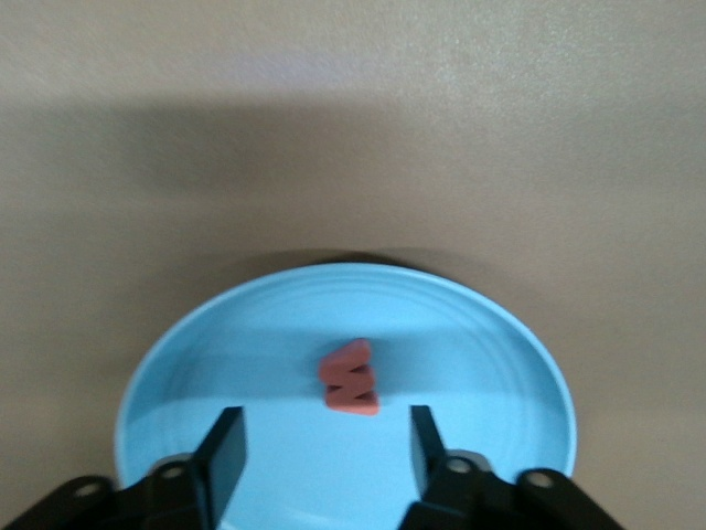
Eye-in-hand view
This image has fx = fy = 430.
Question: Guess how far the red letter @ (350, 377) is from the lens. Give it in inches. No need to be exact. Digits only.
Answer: 7

